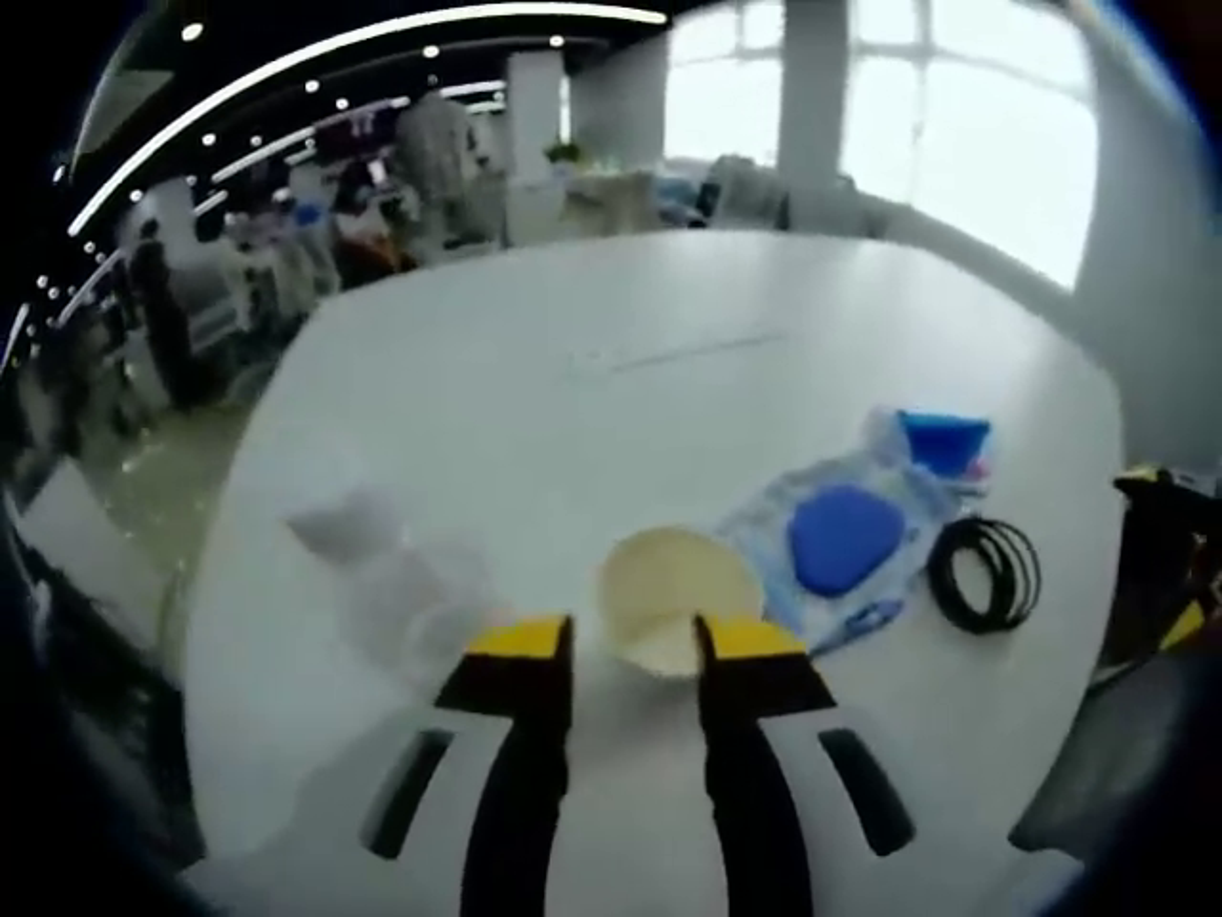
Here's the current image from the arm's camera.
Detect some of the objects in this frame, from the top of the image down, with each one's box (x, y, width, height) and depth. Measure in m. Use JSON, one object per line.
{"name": "green potted plant", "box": [544, 138, 40, 34], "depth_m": 2.683}
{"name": "beige paper cup", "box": [598, 527, 166, 151], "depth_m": 0.165}

